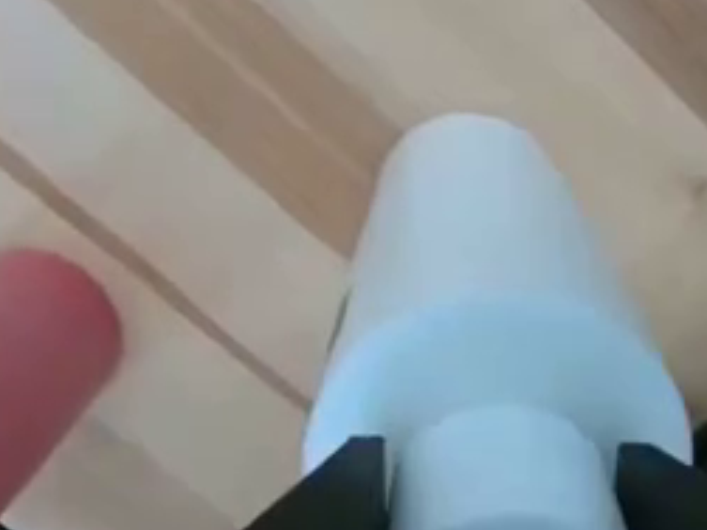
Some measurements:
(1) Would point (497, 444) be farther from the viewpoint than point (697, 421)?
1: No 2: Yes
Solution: 1
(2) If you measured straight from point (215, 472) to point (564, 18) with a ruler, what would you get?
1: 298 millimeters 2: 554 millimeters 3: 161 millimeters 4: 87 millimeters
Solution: 3
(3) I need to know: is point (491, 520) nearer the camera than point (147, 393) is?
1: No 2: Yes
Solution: 2
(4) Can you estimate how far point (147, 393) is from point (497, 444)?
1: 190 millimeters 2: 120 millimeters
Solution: 1
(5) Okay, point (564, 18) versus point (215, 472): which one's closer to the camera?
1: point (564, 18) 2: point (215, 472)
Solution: 1
